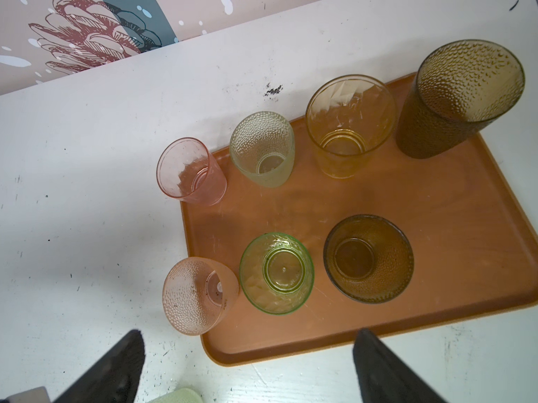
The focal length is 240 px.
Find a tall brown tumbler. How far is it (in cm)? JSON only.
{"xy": [469, 80], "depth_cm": 23.1}
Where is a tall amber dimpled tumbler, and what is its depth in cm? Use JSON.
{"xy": [343, 142], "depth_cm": 31.4}
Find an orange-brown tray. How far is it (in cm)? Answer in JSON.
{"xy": [483, 264], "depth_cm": 25.0}
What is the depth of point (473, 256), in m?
0.253
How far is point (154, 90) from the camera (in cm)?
43.7
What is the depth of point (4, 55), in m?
0.489
